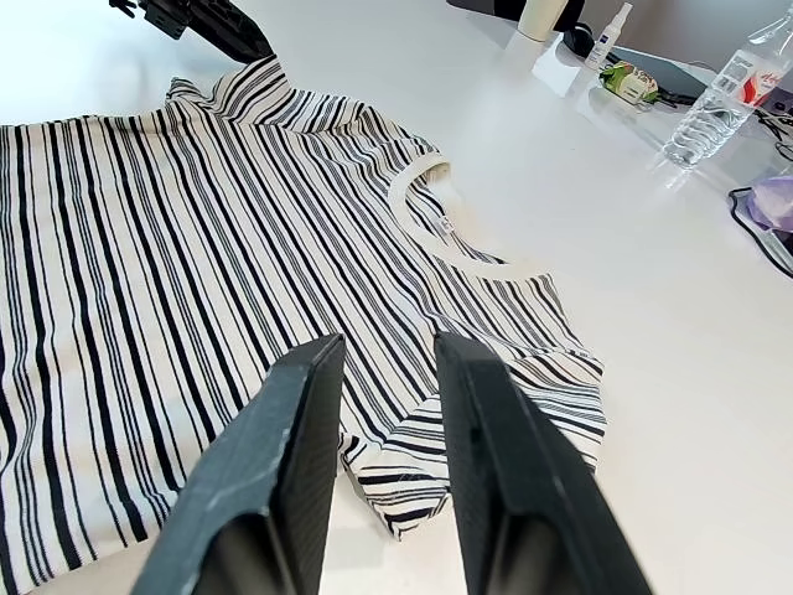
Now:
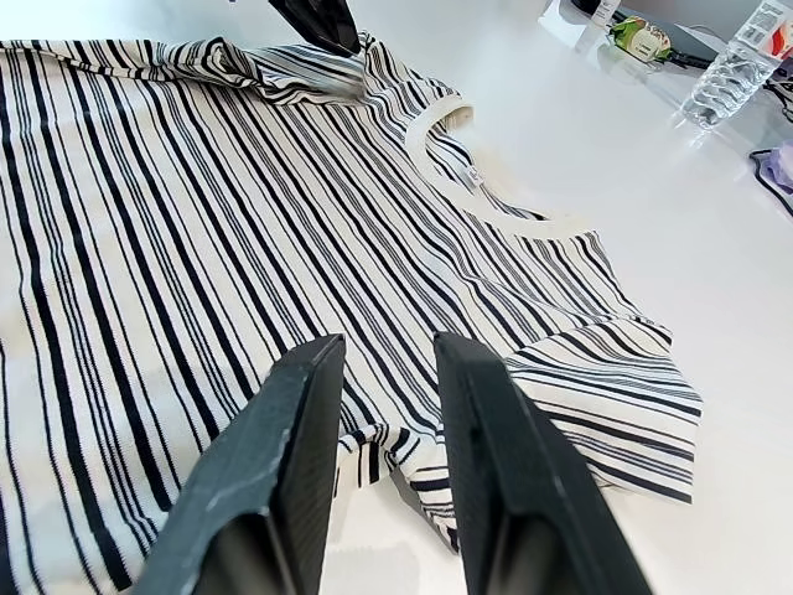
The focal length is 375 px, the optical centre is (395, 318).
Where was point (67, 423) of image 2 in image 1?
[105, 425]
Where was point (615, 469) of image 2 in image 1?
hidden
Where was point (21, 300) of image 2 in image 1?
[73, 332]
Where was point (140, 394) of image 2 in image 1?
[159, 406]
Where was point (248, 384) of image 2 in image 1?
[240, 400]
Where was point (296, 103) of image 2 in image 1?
[296, 163]
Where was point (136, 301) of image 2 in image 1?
[159, 333]
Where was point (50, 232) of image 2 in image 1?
[95, 278]
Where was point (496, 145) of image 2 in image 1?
[471, 194]
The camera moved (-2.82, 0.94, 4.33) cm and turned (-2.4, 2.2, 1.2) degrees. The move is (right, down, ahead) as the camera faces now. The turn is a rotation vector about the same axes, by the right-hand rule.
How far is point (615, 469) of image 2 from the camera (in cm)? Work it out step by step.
Same point in image 1: hidden, so can't triangulate
Depth ≈ 16.0 cm
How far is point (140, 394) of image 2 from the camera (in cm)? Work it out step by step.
Same point in image 1: (159, 406)
Lens distortion: small
Corrected for the turn = (159, 406) rotated by (2.4, -2.2, -1.2) degrees = (143, 397)
Parallax in x = 143 - 140 = 3 px, too small to triangulate
Depth ≈ 13.3 cm
